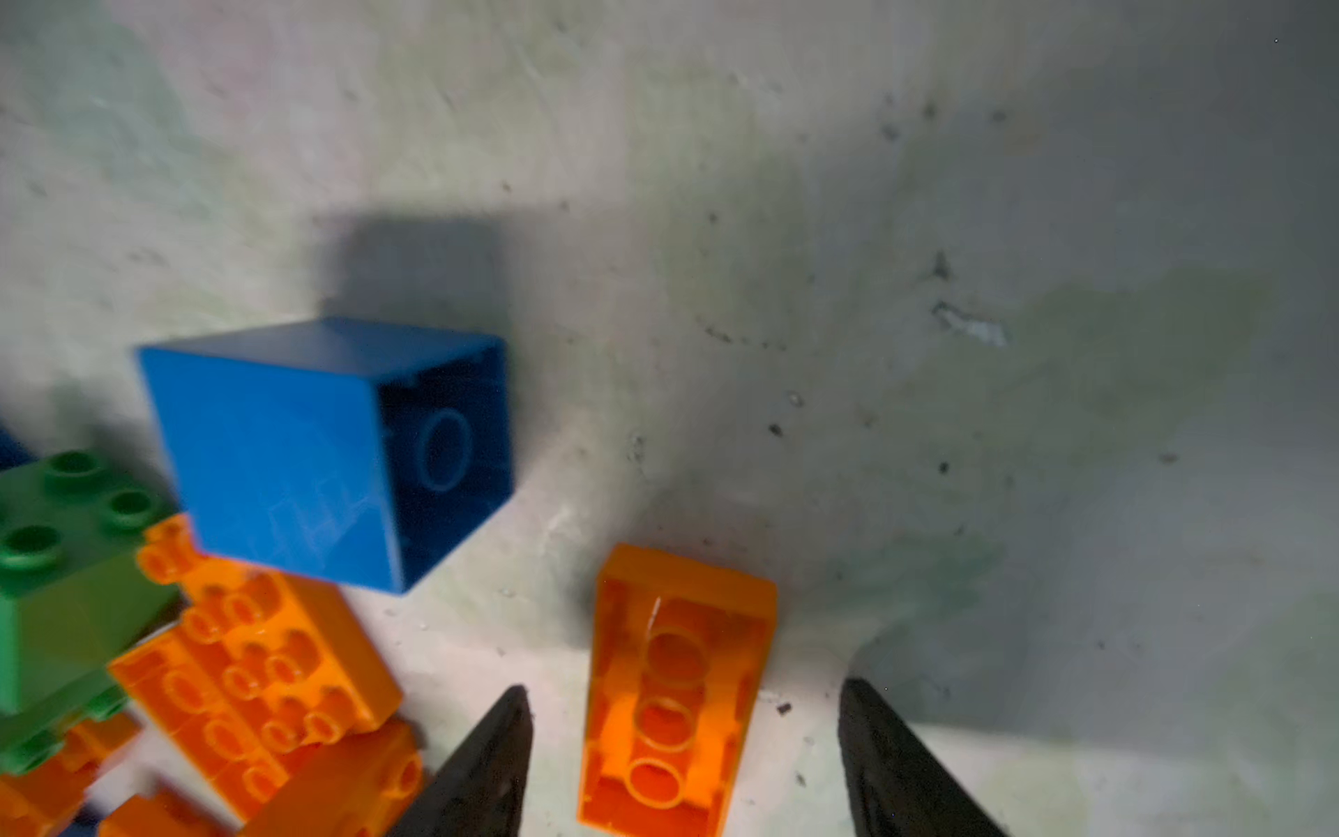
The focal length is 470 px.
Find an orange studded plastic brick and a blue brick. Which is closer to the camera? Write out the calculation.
Orange studded plastic brick: pixel (685, 617), depth: about 8.8 cm
Blue brick: pixel (337, 437), depth: about 6.6 cm
Compare the depths: 6.6 < 8.8
Closer to the camera: blue brick
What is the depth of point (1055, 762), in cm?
9.3
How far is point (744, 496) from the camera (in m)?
0.089
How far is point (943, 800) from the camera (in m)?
0.065
